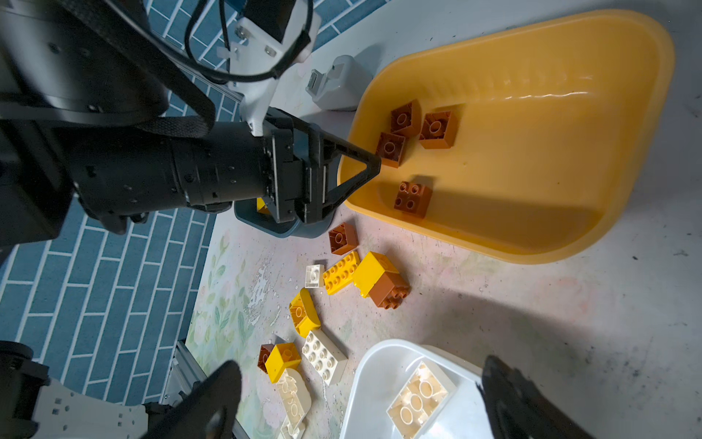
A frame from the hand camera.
The off-center distance of the yellow lego at (283, 357) from the gripper centerline is 10.2 cm left.
In the comparison of the white plastic tub at (391, 360) and the brown lego at (413, 198), the gripper's nearest is the white plastic tub.
Measured from the fingertips, the yellow brick at (303, 313) is 28.5 cm away.
